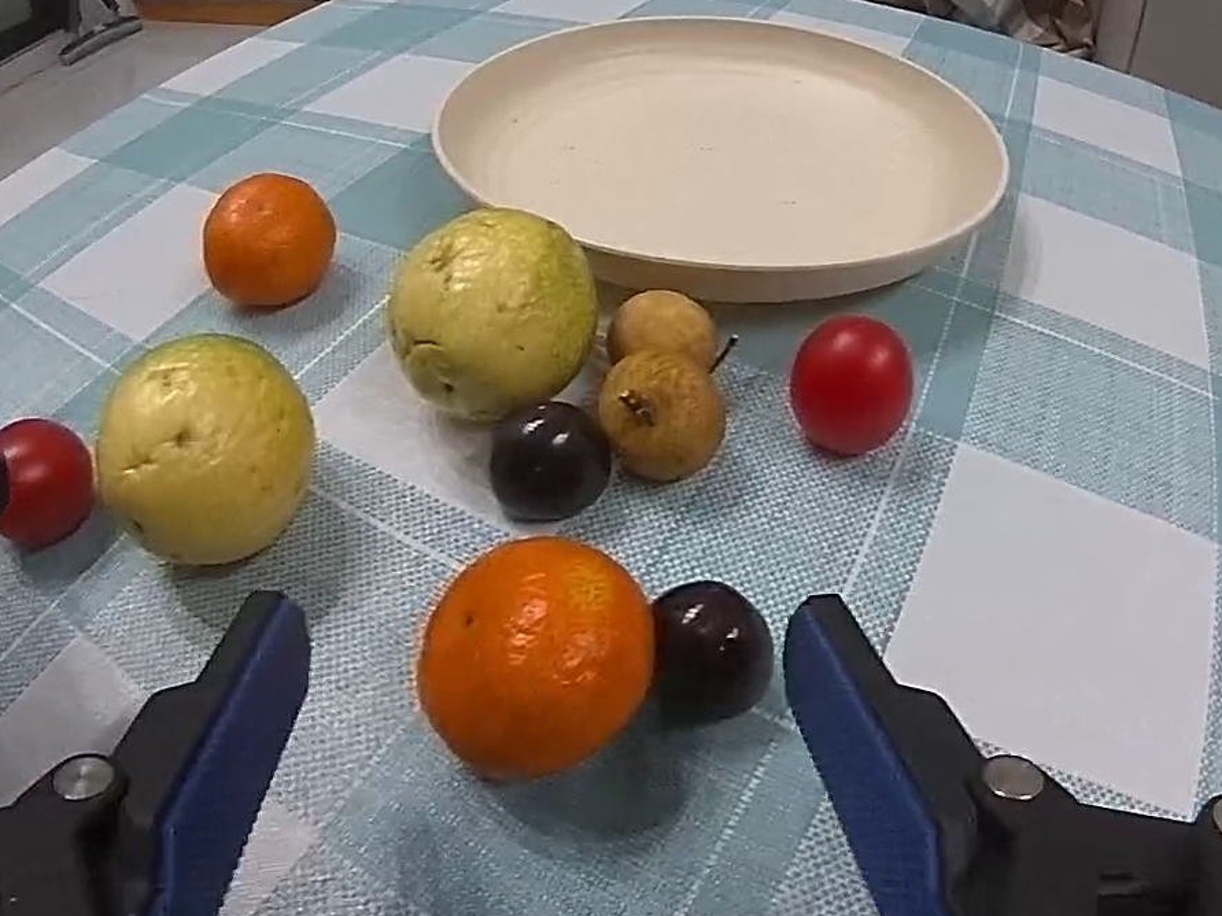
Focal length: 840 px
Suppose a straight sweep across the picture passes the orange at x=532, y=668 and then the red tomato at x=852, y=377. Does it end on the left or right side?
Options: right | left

right

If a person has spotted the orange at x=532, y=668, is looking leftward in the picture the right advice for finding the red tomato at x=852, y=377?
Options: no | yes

no

